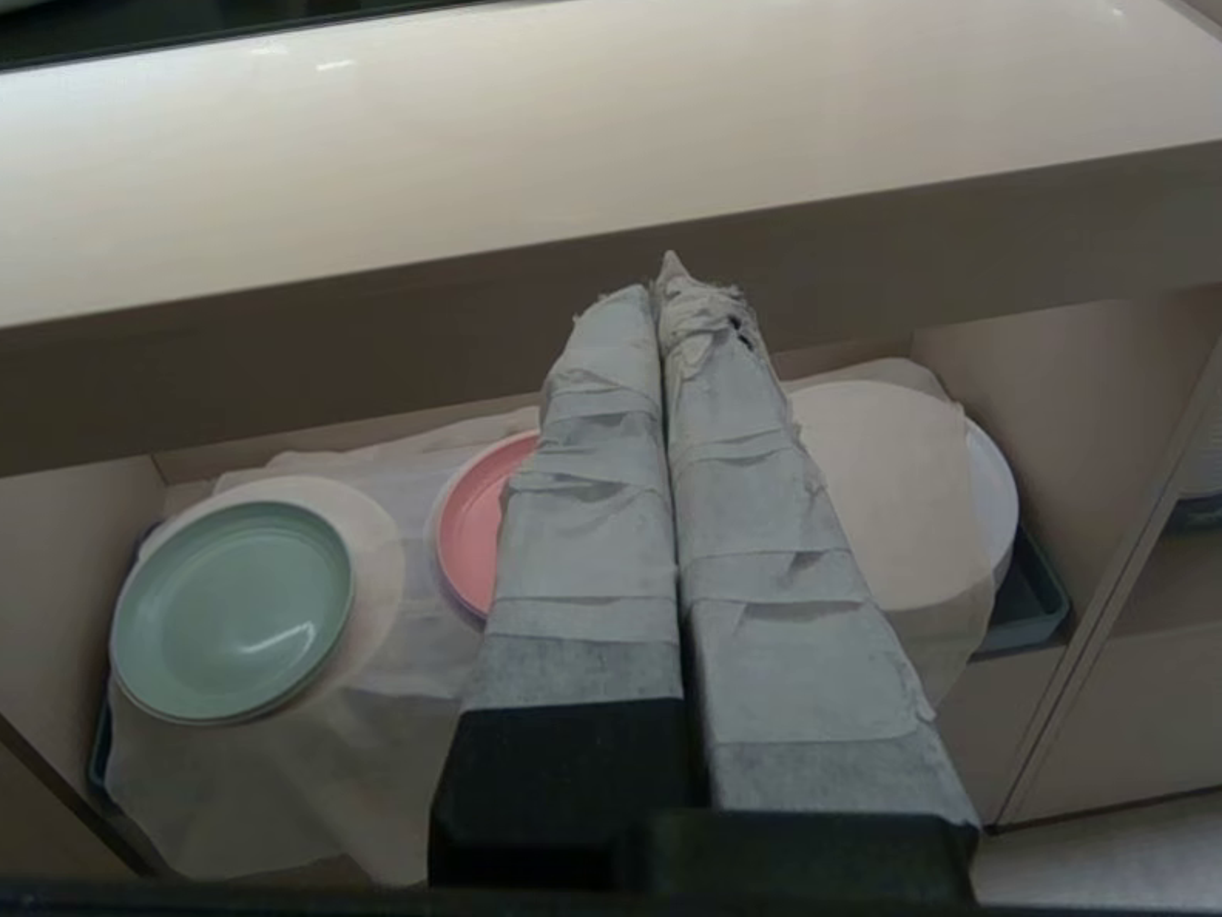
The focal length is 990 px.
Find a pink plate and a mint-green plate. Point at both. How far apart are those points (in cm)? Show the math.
Pink plate: at (471, 497), depth: about 84.5 cm
Mint-green plate: at (232, 613), depth: about 78.8 cm
Gap in the image plane: about 20.5 cm
Depth gap = 84.5 - 78.8 = 5.7 cm
Straight-line distance = sqrt(gap in the image plane^2 + depth gap^2) = sqrt(20.5^2 + 5.7^2) = 21.3 cm
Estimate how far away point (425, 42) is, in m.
0.59
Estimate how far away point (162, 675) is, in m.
0.75
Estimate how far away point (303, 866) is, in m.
0.80
